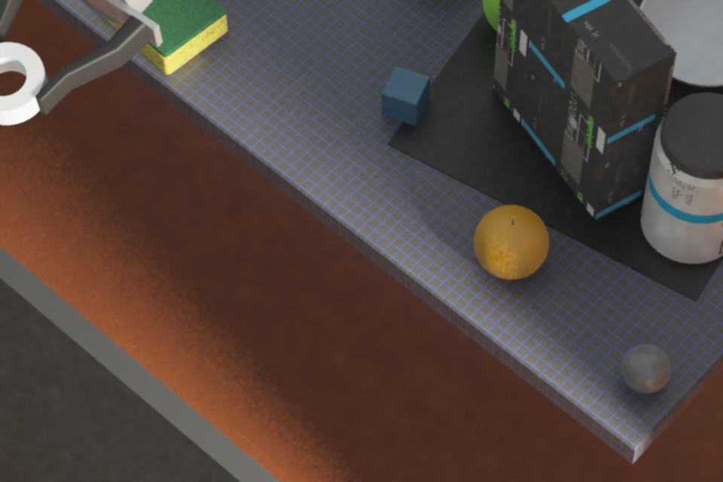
[request] Under 0.93m from the camera, the cube at (405, 96)?
[reply] no
[request] closer to camera: the box at (587, 90) or the surface at (110, 74)?
[reply] the box at (587, 90)
[request] How far is the surface at (463, 340) from me, looking through this camera?
[reply] 2.77m
